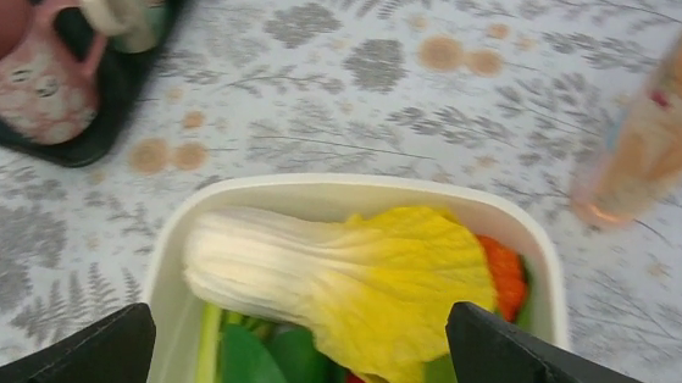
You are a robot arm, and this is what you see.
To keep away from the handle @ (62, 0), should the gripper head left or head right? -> Right
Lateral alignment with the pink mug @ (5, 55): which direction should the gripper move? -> Left
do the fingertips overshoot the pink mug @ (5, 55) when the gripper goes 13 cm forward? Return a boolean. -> False
